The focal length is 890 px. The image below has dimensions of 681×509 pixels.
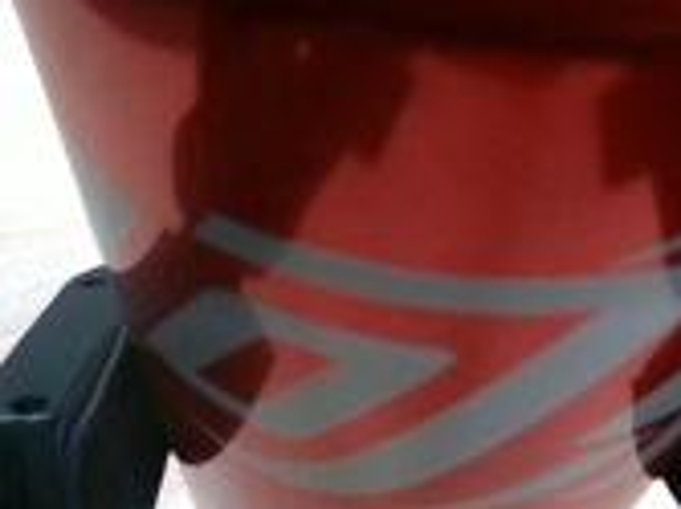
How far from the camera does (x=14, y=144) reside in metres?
0.243

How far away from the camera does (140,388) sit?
0.288 feet

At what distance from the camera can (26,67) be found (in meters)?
0.260

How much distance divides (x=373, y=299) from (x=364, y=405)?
0.012 meters

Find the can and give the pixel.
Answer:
(458, 181)

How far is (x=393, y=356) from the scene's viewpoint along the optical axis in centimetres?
5.7

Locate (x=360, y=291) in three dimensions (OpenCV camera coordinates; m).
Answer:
(0.001, 0.002, 0.052)

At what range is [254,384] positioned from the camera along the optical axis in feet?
0.209

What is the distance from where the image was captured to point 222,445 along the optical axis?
7.6 centimetres

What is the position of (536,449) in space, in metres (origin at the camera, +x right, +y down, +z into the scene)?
(0.015, 0.015, 0.066)

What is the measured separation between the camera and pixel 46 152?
24.2cm

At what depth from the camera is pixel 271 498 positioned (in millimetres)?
78
